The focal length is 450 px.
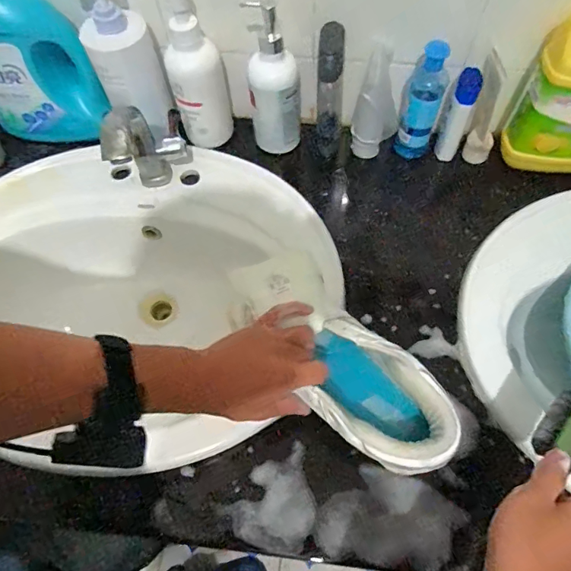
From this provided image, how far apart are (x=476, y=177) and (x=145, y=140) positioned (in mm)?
464

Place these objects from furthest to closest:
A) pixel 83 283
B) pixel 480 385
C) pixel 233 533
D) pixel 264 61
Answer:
pixel 83 283, pixel 264 61, pixel 480 385, pixel 233 533

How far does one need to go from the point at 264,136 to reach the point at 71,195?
0.290 m

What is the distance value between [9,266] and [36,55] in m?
0.287

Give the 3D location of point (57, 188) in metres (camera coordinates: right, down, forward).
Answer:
(-0.326, -0.138, 0.651)

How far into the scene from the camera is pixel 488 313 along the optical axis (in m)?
0.534

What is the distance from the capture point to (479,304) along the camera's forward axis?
53.7 cm

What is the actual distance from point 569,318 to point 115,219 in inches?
23.80

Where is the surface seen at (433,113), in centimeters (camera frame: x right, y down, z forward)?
(19.7, -22.9, 59.1)

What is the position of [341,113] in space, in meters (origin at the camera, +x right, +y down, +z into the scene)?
(0.082, -0.252, 0.656)

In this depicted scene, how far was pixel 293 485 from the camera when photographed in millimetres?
477

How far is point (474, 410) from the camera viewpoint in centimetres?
51.1

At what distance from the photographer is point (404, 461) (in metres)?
0.405

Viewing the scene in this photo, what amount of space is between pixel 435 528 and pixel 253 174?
0.478 meters

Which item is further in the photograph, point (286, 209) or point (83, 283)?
point (83, 283)

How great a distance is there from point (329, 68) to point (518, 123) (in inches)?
10.38

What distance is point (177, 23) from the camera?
539mm

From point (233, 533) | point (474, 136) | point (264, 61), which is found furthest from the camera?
point (474, 136)

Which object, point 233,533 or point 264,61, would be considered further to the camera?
point 264,61

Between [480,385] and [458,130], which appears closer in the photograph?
[480,385]

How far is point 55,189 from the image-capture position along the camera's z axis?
2.136ft

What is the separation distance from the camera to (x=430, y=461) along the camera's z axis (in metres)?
0.400

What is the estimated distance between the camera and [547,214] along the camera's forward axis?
22.89 inches
